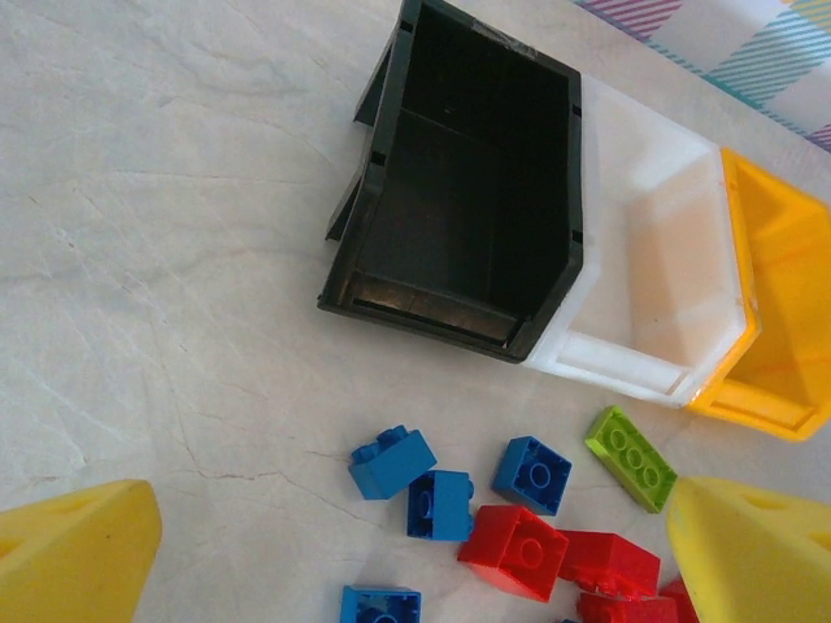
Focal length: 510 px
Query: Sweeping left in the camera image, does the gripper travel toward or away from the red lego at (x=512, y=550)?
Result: away from
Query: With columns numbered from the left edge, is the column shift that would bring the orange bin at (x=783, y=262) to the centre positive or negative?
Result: negative
